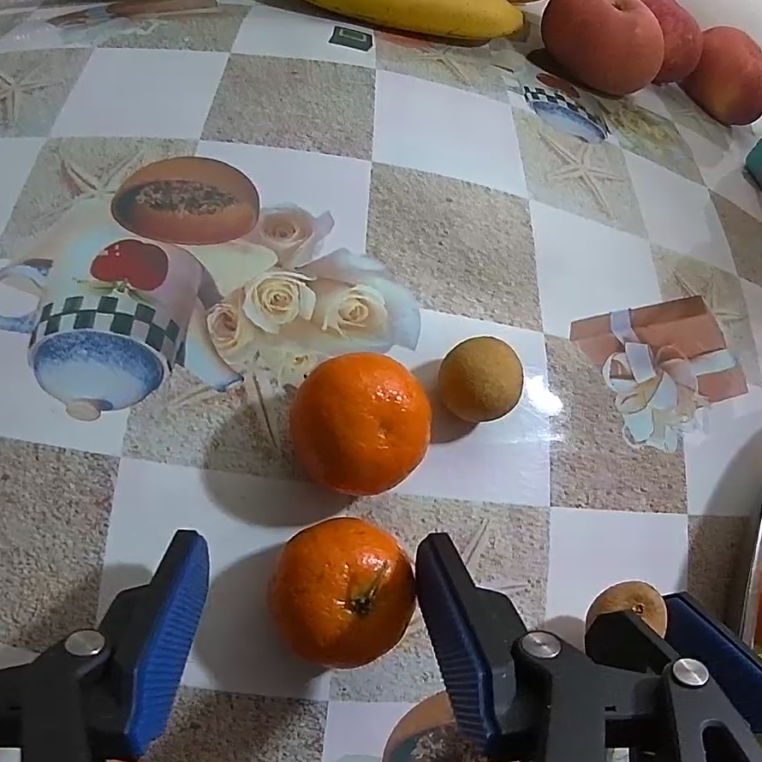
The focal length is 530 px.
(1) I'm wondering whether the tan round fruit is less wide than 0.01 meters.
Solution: no
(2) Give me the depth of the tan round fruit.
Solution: roughly 0.141 meters
